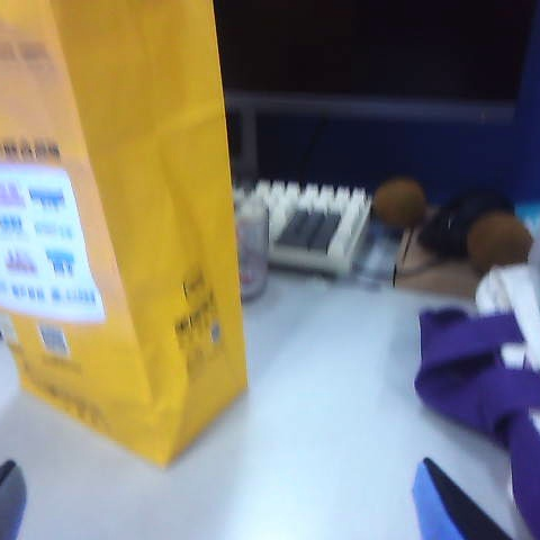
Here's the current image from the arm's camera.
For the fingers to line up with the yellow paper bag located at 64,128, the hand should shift 8 cm left.
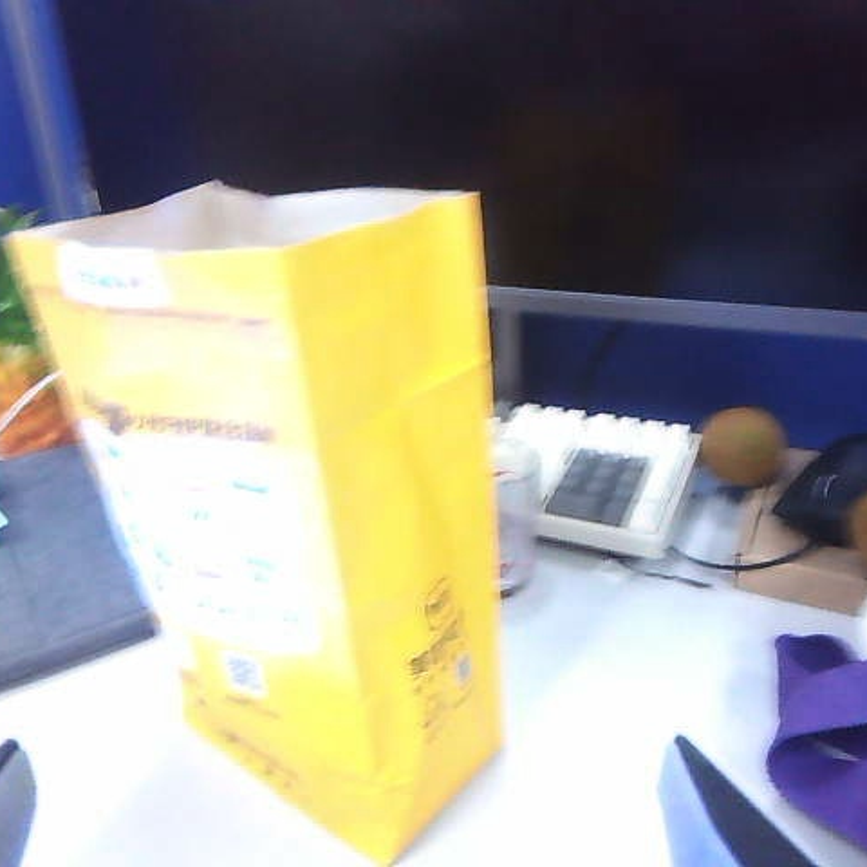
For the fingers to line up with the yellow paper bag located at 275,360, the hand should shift 4 cm left.
